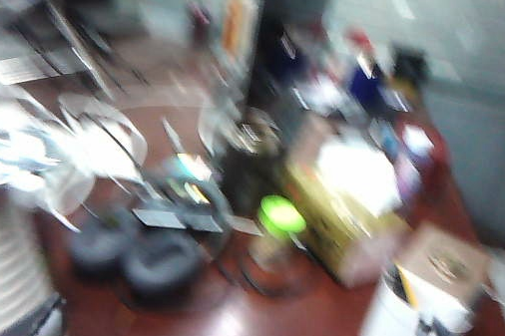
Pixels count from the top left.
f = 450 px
- how far do I still have to push forward to be even with the pen holder at (x=390, y=335)
[inches] A rough figure will do.
- 10 inches.
- What side-to-side motion aligns the claw with the pen holder at (x=390, y=335) (inches)? A rough figure will do.
- Right by 5 inches.
- Using the camera on the wrist, should the hand be nudged up or down to point right at the pen holder at (x=390, y=335)?
- Down.
